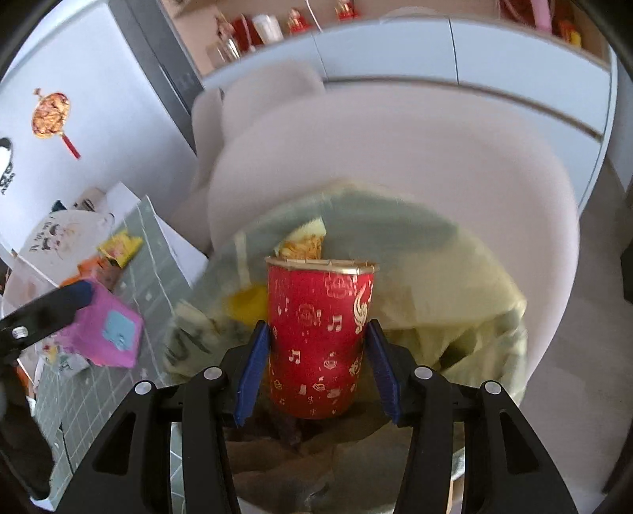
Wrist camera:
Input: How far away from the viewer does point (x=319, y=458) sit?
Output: approximately 85 mm
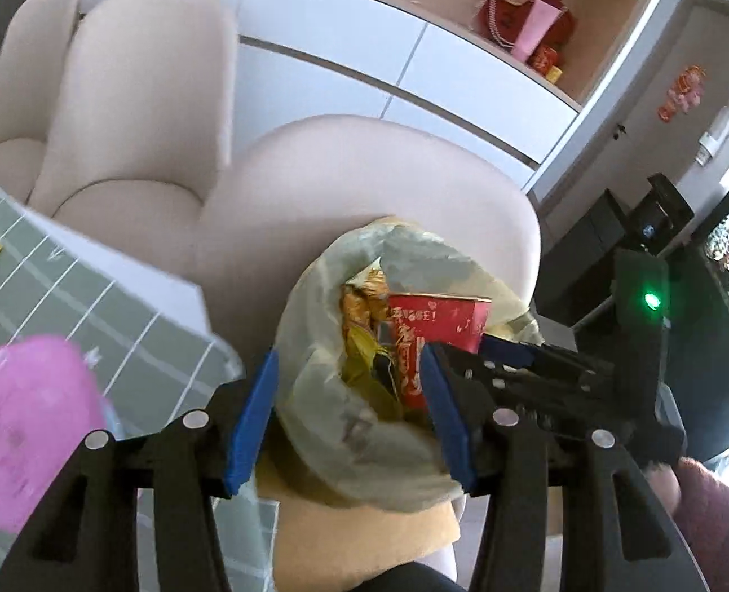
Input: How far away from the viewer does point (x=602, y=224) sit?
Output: approximately 1370 mm
